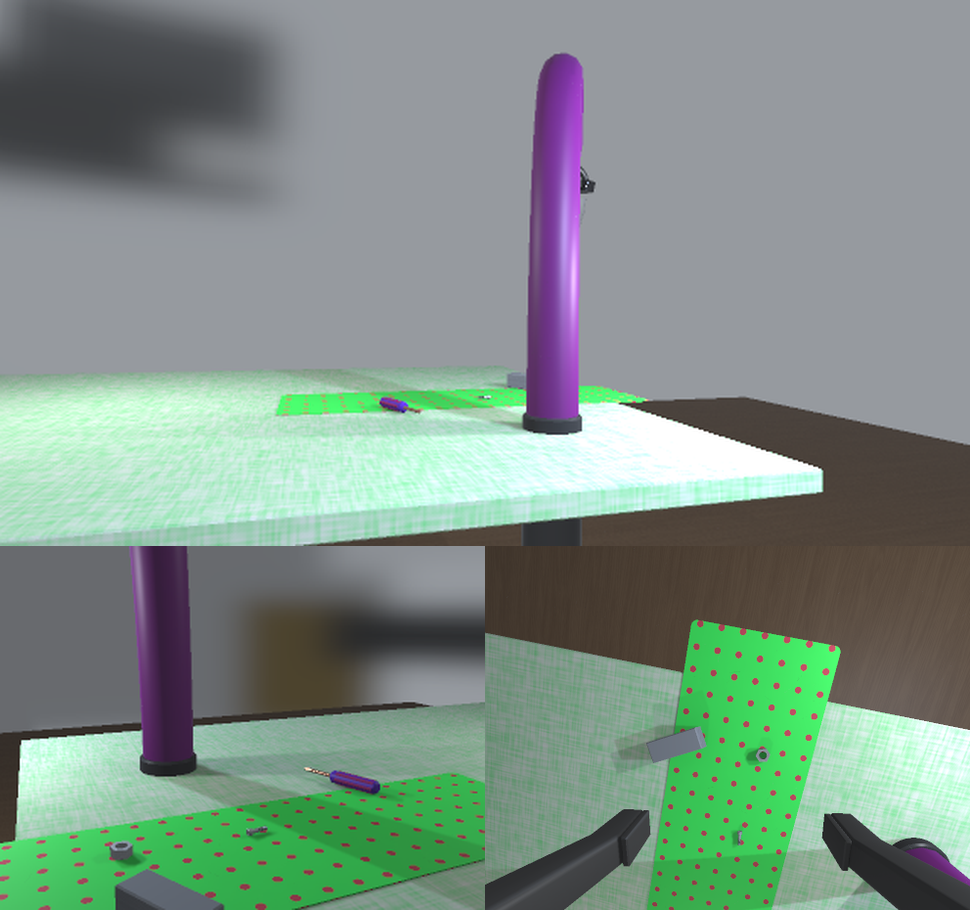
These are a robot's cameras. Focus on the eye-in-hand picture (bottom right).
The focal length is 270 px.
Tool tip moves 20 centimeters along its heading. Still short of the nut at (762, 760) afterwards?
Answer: Yes.
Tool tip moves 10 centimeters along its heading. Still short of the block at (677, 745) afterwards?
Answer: Yes.
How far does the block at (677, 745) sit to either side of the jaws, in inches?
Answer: 3.6 inches to the left.
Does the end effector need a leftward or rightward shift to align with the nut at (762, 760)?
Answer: Right.
